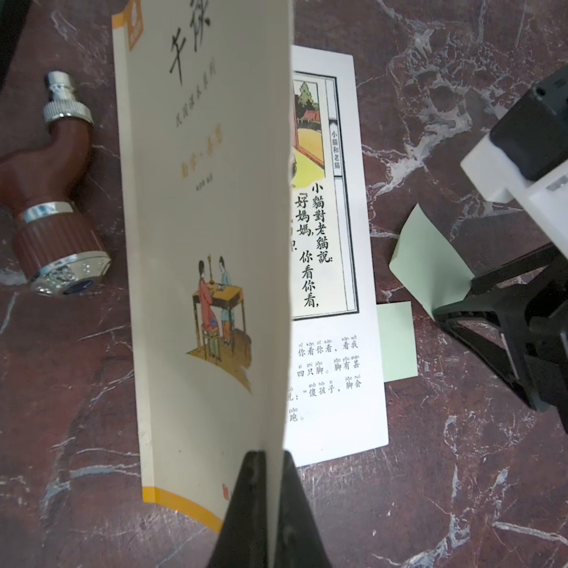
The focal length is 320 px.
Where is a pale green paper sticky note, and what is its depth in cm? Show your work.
Position in the image: (394, 314)
Edge pixels: (394, 303), (401, 378)
Size in pixels = √((401 − 394)² + (378 − 303)²) = 75 px
True size ≈ 5.1 cm
Distance = focal length × true size ÷ size in pixels = 320 × 5.1 ÷ 75 = 21.8 cm
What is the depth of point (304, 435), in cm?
20.7
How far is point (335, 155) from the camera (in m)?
0.226
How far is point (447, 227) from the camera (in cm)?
24.8
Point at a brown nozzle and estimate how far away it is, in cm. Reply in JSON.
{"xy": [28, 182], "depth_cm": 15.3}
